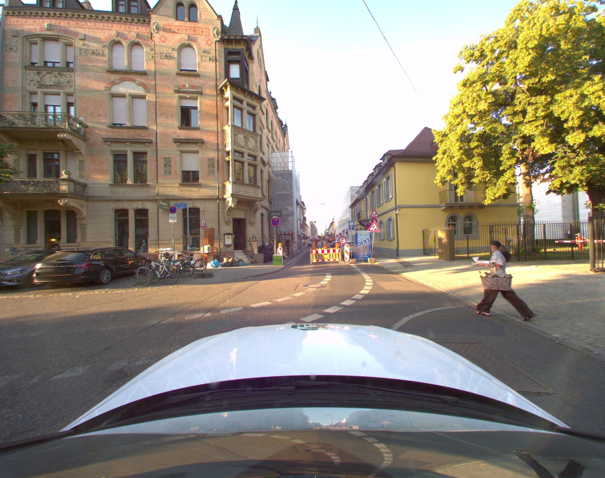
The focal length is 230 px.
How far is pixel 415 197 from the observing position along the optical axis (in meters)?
18.3

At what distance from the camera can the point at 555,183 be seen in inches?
507

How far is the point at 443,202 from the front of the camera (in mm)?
18525

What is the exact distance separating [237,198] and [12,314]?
10817mm

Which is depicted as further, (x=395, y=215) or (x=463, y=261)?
(x=395, y=215)

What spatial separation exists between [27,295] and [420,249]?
70.3 feet

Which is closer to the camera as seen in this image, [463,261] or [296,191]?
[463,261]

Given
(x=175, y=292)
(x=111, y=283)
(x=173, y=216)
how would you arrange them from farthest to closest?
(x=173, y=216), (x=111, y=283), (x=175, y=292)

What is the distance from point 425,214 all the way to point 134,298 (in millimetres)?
19133

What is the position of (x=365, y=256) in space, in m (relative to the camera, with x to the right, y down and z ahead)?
(4.42, 1.36, 16.88)

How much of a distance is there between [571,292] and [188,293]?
34.6 ft

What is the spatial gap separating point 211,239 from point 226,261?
6.54 feet

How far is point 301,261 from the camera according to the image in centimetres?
1818

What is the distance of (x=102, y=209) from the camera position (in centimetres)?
1456

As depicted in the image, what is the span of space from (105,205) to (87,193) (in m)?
1.27

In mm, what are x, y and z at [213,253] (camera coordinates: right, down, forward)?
(-6188, 1056, 14960)

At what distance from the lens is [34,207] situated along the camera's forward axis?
46.3ft

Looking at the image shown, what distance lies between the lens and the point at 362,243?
16.9 metres

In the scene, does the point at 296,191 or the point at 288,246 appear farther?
the point at 288,246

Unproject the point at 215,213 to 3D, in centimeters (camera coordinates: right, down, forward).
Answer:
(-613, -157, 1524)

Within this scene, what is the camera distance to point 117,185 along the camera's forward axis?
47.9ft

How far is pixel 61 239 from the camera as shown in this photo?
14.2 meters

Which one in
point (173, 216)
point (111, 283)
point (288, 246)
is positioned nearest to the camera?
point (111, 283)
